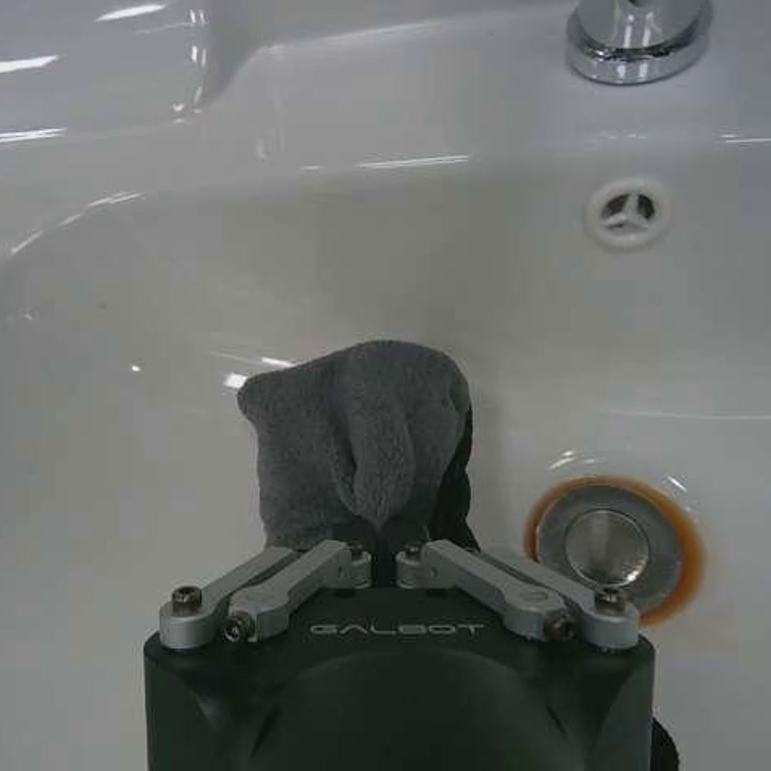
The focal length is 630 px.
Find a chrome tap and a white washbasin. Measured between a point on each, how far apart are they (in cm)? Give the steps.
Chrome tap: at (639, 33), depth ≈ 22.3 cm
White washbasin: at (78, 481), depth ≈ 30.0 cm
Offset in the image plane ≈ 29.0 cm
Depth offset = 30.0 − 22.3 = 7.7 cm
Distance = √(offset in the image plane² + depth offset²) = √(29.0² + 7.7²) = 30.0 cm
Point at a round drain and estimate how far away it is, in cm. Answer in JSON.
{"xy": [612, 542], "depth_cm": 26.7}
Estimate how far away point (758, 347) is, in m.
0.249
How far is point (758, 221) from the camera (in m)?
0.218
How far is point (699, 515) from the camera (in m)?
0.261
